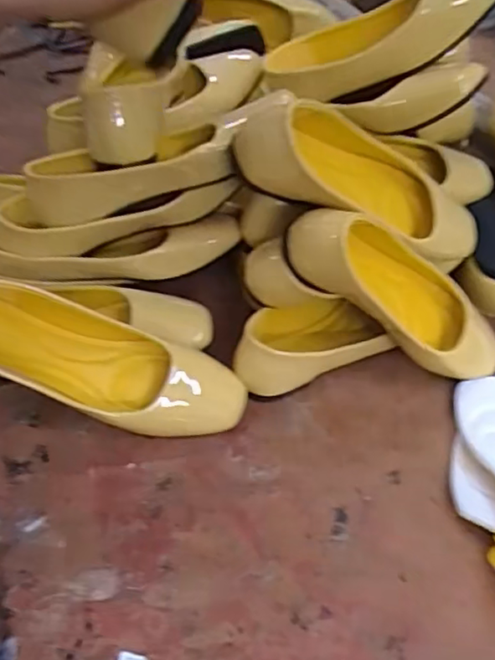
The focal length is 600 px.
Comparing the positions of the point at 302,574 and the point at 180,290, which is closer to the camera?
the point at 302,574

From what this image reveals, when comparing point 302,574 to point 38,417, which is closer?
point 302,574

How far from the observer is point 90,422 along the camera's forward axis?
1.740 feet

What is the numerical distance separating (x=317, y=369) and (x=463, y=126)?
28.4cm

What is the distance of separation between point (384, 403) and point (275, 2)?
2.241ft

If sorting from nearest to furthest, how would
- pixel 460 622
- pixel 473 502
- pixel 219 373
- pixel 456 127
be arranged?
pixel 460 622
pixel 473 502
pixel 219 373
pixel 456 127

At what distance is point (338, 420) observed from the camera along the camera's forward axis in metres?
0.539

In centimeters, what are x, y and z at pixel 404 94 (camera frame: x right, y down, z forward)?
(13.9, -20.7, 53.1)

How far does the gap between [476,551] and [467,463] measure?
73 mm

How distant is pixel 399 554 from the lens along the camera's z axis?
455 mm

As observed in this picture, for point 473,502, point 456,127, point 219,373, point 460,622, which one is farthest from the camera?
point 456,127

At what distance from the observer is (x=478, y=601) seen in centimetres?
43.1

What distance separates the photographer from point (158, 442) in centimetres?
51.6

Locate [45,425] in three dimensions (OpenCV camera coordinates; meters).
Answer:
(-0.174, 0.083, 0.530)

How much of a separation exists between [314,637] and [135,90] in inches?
20.62

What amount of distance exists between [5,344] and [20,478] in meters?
0.111

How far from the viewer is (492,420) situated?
51.4 cm

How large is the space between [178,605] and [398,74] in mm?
481

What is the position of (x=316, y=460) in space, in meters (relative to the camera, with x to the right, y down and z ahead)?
(0.059, 0.113, 0.510)

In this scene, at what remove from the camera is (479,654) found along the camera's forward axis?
40.5cm

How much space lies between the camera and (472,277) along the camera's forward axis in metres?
0.588

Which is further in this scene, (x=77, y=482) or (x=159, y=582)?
(x=77, y=482)

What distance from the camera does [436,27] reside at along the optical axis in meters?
0.516
